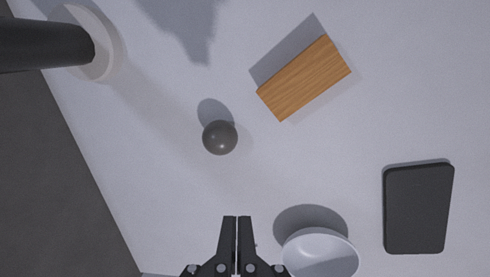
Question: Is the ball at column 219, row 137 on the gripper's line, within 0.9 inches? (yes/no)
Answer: No.

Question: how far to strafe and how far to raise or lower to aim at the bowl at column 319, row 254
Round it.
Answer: Adjust 5 inches right and 8 inches down.

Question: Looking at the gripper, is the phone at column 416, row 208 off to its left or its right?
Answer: I'm going with right.

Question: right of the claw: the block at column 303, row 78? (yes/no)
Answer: Yes.

